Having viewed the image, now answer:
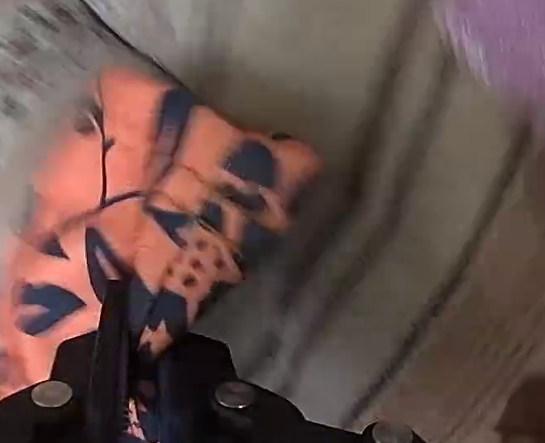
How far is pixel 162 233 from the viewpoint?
0.375ft

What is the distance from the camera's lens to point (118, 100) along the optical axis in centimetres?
14.2

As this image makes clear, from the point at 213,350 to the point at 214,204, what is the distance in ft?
0.113

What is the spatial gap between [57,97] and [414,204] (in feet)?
0.457

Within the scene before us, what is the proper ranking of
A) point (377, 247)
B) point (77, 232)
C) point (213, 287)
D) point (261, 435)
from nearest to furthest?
point (261, 435) < point (213, 287) < point (77, 232) < point (377, 247)

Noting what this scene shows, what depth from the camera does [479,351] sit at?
0.137 meters

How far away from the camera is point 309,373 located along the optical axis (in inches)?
6.68

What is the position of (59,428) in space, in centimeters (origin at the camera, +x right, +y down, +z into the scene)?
(-3.2, 3.4, 7.2)

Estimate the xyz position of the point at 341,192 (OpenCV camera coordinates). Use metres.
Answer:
(0.021, -0.008, 0.157)

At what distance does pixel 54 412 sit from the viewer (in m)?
0.073

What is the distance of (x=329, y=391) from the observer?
165 millimetres

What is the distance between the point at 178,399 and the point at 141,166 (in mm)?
66

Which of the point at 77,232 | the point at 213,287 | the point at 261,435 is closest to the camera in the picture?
the point at 261,435

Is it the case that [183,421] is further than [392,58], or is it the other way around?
[392,58]

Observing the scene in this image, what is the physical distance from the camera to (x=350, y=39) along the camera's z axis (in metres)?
0.139

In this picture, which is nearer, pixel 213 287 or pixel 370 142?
pixel 213 287

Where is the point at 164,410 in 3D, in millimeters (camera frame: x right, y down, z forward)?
(-17, 34, 85)

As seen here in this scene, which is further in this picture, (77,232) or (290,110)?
(290,110)

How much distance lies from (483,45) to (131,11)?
0.143 metres

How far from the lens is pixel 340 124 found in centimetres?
15.1

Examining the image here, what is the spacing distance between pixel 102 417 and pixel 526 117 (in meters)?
0.114

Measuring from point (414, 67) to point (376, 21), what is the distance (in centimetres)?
1.7

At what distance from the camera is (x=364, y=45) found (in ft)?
0.451
